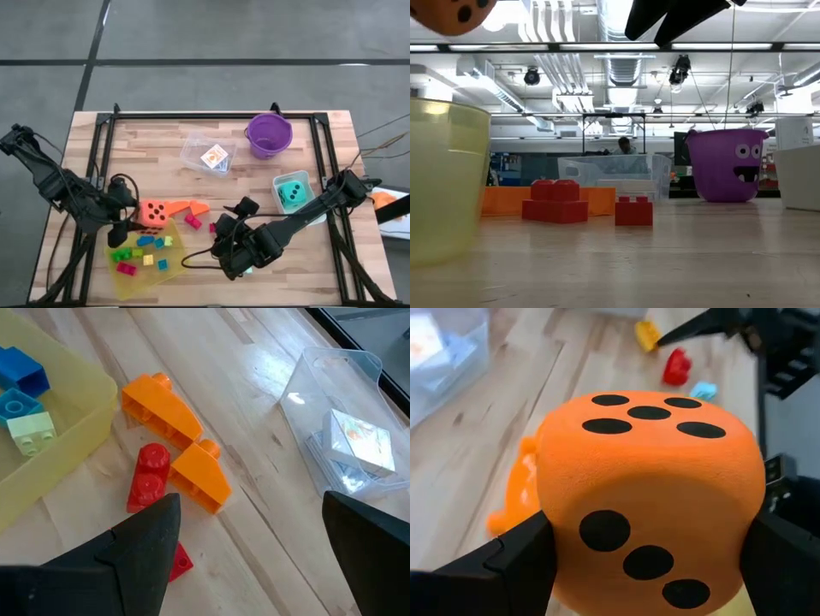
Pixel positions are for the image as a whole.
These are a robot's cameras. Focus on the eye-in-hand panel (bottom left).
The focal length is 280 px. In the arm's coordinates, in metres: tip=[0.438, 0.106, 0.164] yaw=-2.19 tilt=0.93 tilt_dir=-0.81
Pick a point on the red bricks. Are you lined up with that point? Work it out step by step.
Red bricks: pixel (152, 475)
Going straight down, the gripper lands at: (198, 577)
Gap right in the picture ≈ -0.052 m
Gap up in the picture ≈ 0.078 m
Picture right, in the arm's axes = (cos(yaw), sin(yaw)) = (cos(-2.19), sin(-2.19)) = (-0.580, -0.814)
Picture up, in the arm's axes = (-sin(yaw), cos(yaw)) = (0.814, -0.580)
Move = gap right · picture right + gap up · picture up = -0.052 · (-0.580, -0.814) + 0.078 · (0.814, -0.580) = (0.094, -0.003) m
Goal = tip + move = (0.438, 0.106) + (0.094, -0.003) = (0.532, 0.103) m
Distance to move = √(0.094² + (-0.003)²) = 0.094 m
Lined up (within 0.02 m)? 0.094 ≥ 0.02, so no
